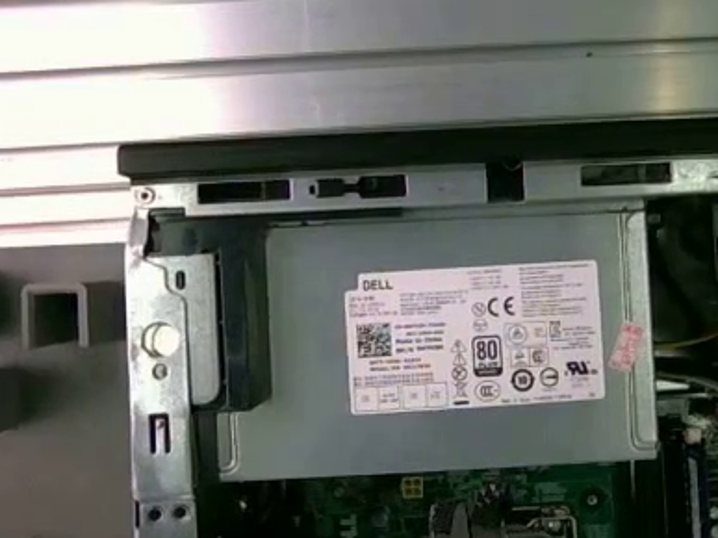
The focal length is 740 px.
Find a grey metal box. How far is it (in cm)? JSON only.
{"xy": [305, 433], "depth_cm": 22.0}
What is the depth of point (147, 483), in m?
0.21
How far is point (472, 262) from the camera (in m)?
0.22
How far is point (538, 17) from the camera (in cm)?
38.5
